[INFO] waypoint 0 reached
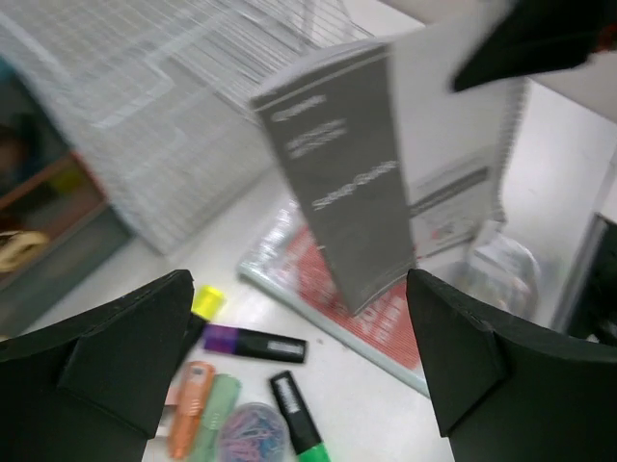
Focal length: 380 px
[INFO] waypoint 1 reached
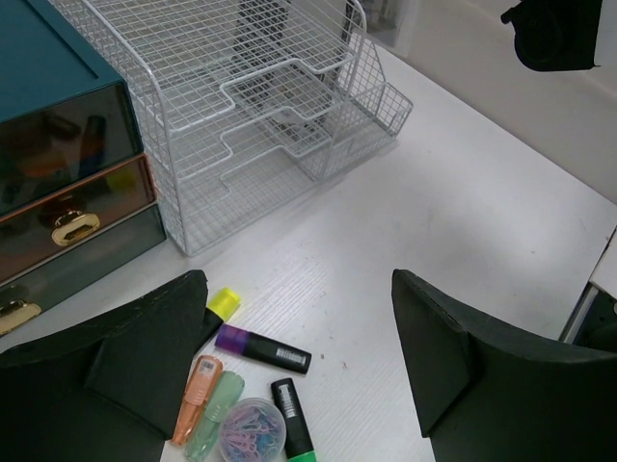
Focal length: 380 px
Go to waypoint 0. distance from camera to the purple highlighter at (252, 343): 15in
